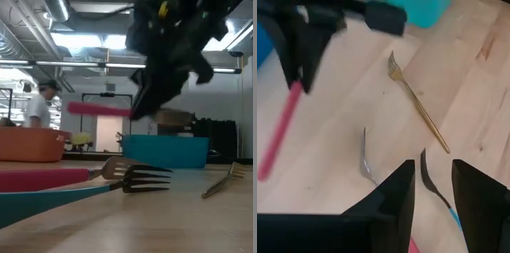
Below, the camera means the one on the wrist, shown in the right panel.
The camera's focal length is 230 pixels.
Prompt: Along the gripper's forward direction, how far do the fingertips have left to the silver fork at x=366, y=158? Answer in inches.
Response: 6.5

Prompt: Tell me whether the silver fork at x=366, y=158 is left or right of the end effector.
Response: left

